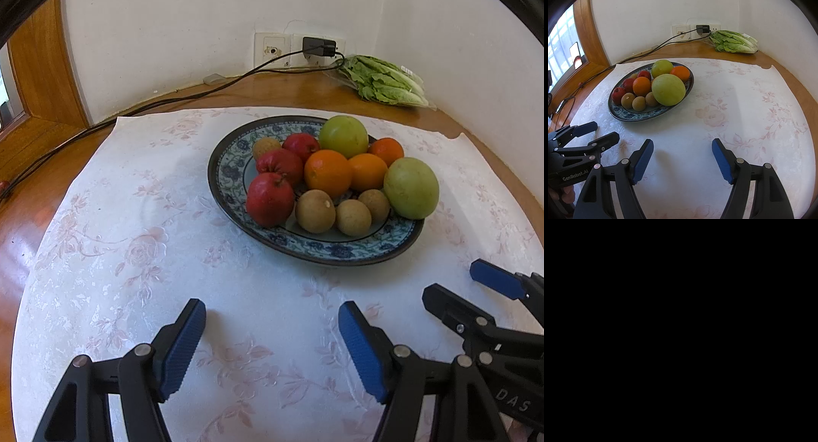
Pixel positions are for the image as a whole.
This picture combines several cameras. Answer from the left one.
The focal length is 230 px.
estimated depth of the small brown fruit located at (266, 147) - 17.1 centimeters
the wall socket located at (297, 61) distance from the small brown fruit located at (266, 147) - 41.4 centimeters
the patterned plate located at (227, 173) → point (438, 89) length - 63.6 centimeters
